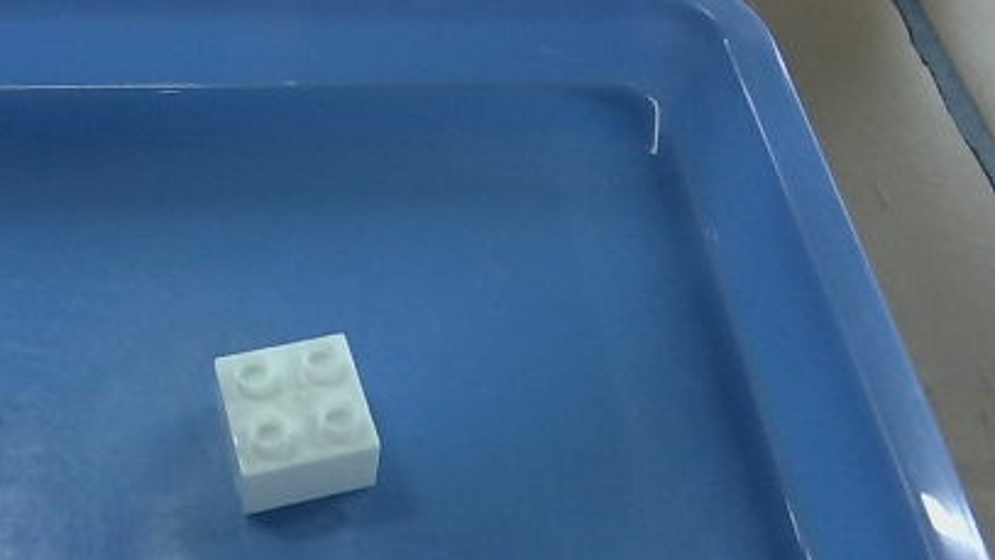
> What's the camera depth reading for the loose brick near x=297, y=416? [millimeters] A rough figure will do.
257 millimeters
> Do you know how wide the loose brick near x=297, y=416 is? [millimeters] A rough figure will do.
32 millimeters
